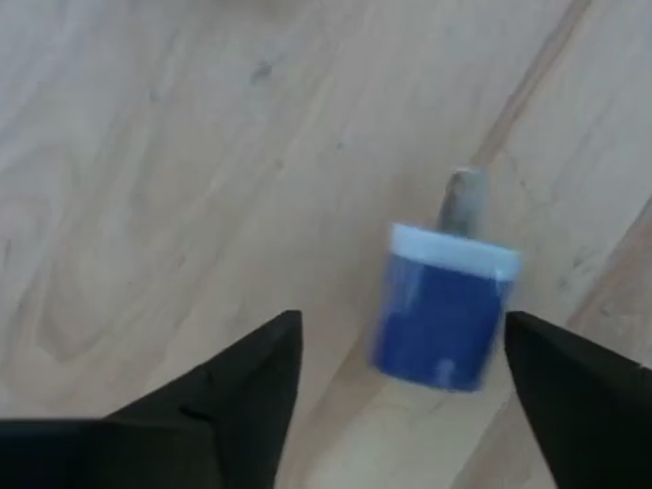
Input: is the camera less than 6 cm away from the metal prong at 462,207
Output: nope
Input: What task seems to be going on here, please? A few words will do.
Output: Picking up a small object.
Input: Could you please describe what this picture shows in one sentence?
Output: A small blue object with a pale band and a greyish tip sits on a light wooden surface, with two black gripper fingers on either side of its lower end.
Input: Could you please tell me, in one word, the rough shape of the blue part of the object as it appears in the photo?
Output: Rectangular
